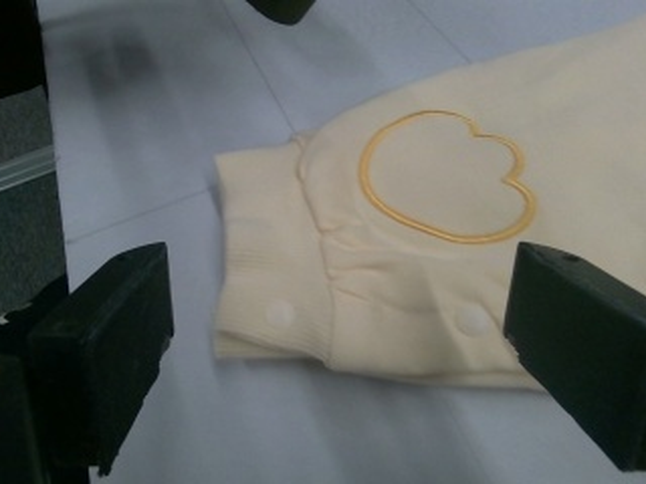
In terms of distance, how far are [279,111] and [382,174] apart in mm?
73

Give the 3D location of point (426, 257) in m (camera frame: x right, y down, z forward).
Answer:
(0.033, 0.005, 0.142)

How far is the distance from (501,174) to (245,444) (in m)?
0.125

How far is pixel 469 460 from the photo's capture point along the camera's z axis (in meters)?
0.128

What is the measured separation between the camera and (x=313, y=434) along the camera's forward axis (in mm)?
134

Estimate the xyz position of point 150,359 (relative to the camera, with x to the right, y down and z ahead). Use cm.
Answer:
(-3.4, 2.3, 8.4)

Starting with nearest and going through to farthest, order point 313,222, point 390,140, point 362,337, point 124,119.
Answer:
point 362,337 < point 313,222 < point 390,140 < point 124,119

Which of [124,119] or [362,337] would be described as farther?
[124,119]

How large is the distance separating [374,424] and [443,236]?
0.207 feet

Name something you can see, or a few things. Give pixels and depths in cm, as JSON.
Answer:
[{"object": "cuff", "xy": [261, 263], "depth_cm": 13.7}, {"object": "heart", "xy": [447, 176], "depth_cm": 15.9}]

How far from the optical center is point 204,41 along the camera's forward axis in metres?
0.235

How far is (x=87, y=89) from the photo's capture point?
0.222 meters

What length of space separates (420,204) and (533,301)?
69 mm

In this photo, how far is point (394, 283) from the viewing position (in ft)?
0.441

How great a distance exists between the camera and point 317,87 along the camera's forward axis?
0.212m

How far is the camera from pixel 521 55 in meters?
0.197

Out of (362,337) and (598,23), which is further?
(598,23)

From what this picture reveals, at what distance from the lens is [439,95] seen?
0.602 ft
